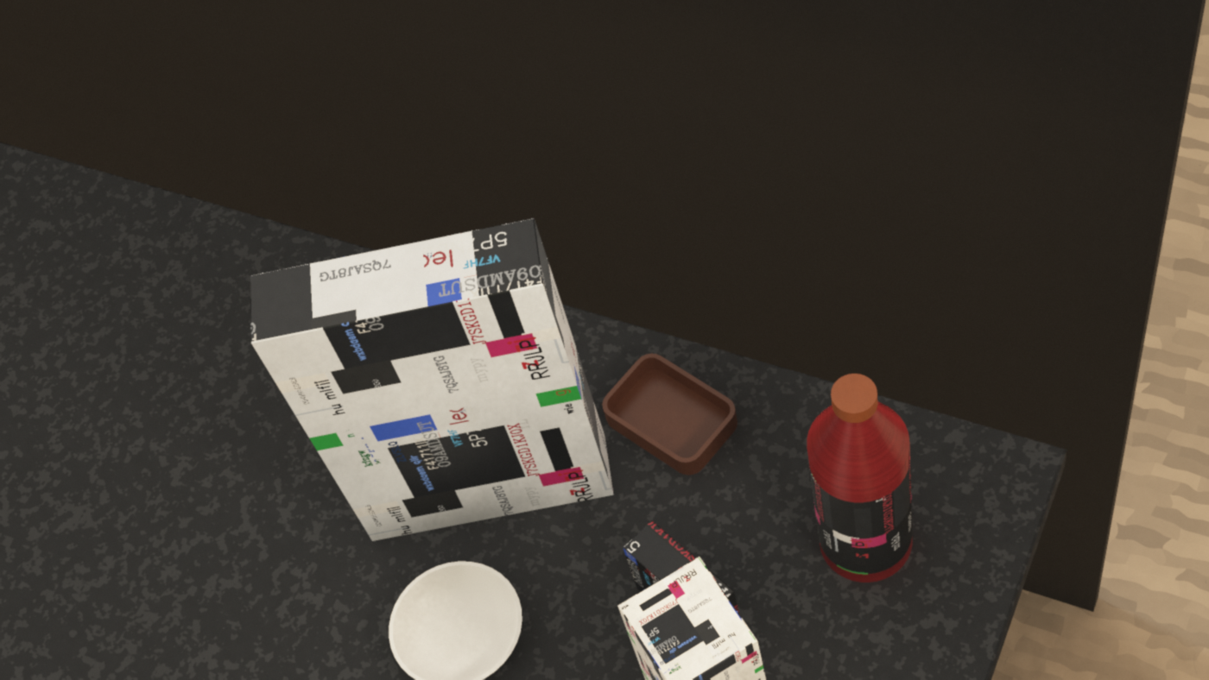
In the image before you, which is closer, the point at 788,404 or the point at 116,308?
the point at 788,404

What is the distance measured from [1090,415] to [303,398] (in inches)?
35.95

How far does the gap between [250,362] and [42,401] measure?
18.5cm

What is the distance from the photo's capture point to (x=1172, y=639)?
2164 mm

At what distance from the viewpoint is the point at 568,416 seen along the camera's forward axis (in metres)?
1.301

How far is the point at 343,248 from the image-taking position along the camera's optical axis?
158.3 cm

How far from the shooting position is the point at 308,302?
46.50 inches

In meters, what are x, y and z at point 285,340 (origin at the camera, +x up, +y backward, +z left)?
(0.000, -1.174, 0.209)

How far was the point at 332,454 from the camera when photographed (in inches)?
51.27

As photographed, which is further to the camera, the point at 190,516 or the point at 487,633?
the point at 190,516

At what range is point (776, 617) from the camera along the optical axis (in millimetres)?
1334

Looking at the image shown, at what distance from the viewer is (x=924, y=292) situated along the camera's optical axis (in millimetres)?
1754

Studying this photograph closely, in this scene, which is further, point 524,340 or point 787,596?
point 787,596

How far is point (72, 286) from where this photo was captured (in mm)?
1609

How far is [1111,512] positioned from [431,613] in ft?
3.024

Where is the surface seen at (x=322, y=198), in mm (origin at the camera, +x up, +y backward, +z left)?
(168, -2125, 335)

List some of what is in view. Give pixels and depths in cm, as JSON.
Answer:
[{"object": "bowl", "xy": [455, 623], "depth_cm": 136.8}, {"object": "box", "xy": [435, 379], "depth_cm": 123.6}]

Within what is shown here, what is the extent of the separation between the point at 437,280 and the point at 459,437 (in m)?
0.171
